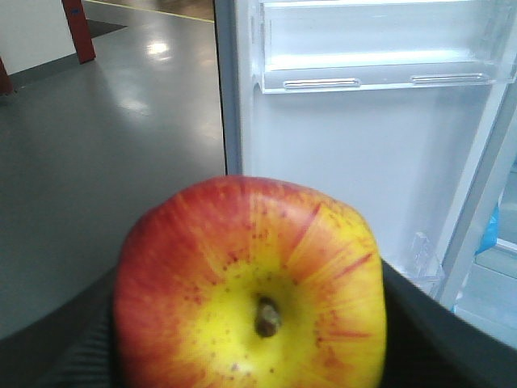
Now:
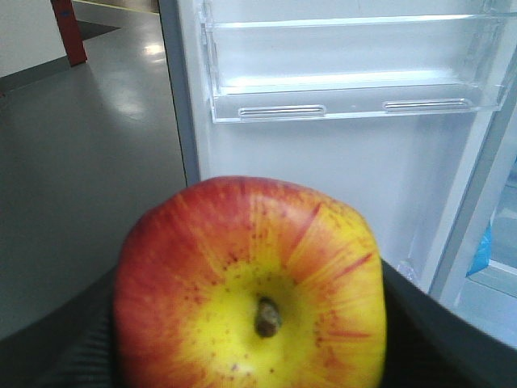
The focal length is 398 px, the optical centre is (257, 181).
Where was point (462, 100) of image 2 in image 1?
[480, 75]
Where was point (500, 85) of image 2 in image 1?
[513, 63]
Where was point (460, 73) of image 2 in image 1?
[476, 53]
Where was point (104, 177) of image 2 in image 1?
[117, 170]
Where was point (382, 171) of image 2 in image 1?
[404, 145]
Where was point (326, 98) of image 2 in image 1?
[360, 73]
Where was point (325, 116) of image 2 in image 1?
[359, 87]
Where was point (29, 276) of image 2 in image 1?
[47, 263]
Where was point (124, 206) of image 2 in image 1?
[137, 198]
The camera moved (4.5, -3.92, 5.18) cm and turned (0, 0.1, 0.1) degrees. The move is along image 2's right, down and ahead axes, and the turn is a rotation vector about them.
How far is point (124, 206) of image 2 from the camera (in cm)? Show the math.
In image 1: (137, 198)
Lens distortion: small
With the camera's turn undone = (137, 198) rotated by (0, -0.1, -0.1) degrees = (136, 198)
Shift in x = 136 − 124 = 12 px
Pixels from centre = 136 − 257 = -121 px
Depth = (focal length × move right − pixels from centre × move ahead) ÷ shift = (398 × 4.5 − (-121) × 5.18) ÷ 12 = (1791 − (-626.78)) ÷ 12 = 2417.78 ÷ 12 = 201.5 cm
